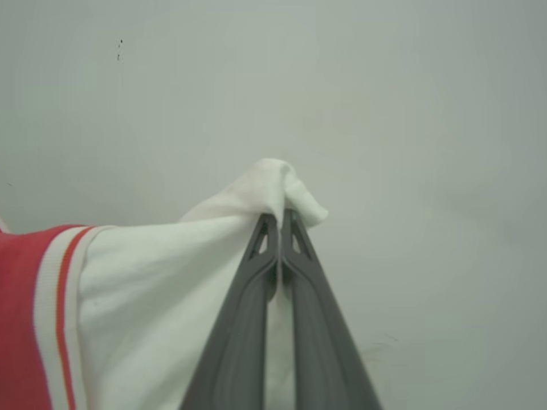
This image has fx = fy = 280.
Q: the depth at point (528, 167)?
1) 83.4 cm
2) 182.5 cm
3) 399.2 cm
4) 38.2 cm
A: 4
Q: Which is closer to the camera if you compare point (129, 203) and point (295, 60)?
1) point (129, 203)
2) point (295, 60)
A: 2
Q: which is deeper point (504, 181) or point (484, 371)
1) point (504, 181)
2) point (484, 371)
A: 2
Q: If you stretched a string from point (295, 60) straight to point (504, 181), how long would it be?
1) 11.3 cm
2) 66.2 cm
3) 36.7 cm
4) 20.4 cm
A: 3
